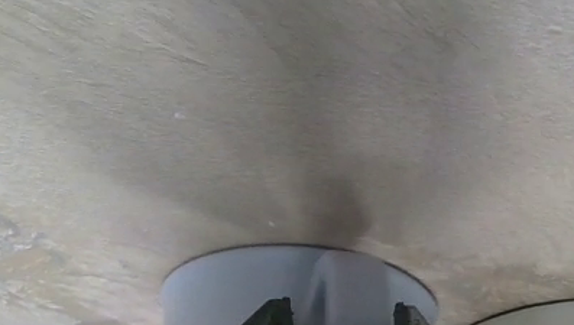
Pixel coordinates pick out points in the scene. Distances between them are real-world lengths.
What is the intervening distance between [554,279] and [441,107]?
80 mm

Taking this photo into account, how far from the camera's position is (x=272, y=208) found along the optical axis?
0.490 feet

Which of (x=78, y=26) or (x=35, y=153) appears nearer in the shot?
(x=78, y=26)

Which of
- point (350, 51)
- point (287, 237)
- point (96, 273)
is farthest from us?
point (96, 273)

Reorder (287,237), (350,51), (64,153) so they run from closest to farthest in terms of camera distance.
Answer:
(350,51) → (64,153) → (287,237)

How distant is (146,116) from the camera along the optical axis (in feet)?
0.415

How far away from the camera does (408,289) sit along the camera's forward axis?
16.7 centimetres

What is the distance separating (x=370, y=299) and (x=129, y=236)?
0.211ft

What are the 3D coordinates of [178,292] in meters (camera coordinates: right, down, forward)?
(-0.029, 0.036, 0.174)

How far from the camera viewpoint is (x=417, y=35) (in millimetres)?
102

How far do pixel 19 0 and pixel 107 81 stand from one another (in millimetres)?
20

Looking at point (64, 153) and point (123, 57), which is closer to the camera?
point (123, 57)

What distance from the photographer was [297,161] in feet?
0.438

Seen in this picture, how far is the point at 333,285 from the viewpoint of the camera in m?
0.153

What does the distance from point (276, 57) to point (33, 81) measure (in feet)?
0.151

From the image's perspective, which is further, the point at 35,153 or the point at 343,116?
the point at 35,153

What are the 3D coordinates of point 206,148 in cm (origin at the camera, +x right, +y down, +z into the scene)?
(-1.6, -0.3, 13.3)

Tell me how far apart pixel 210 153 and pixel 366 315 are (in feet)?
0.186

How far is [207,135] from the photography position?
129 mm

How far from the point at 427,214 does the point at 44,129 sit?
0.276ft

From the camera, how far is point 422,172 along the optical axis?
132mm

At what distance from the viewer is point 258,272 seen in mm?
160

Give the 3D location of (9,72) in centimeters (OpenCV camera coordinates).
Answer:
(-4.9, -1.6, 12.1)
